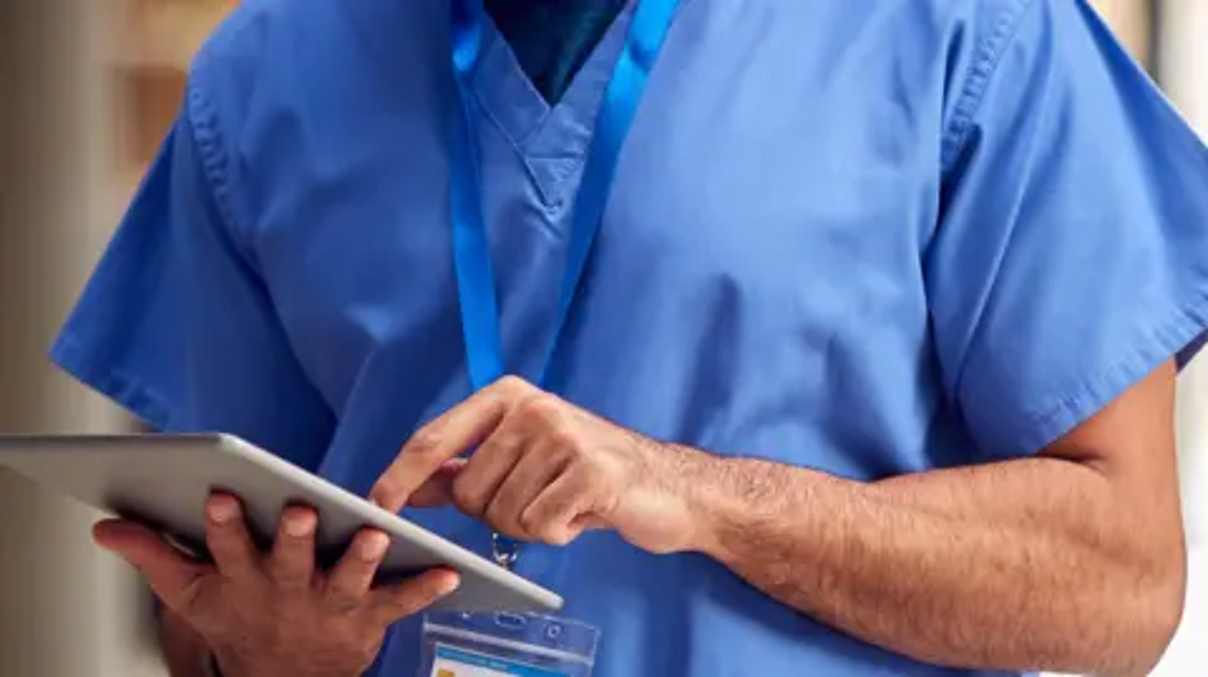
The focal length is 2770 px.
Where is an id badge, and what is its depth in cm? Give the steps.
Pixel: (507, 645)
Edge pixels: (424, 643), (595, 648)
Size in pixels = √((595 - 424)² + (648 - 643)²) = 171 px
True size ≈ 9.3 cm
Distance from the camera = focal length · true size / size in pixels = 2770 · 9.3 / 171 = 150.6 cm
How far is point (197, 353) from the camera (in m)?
1.68
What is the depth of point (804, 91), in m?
1.51
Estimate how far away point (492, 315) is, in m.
1.52
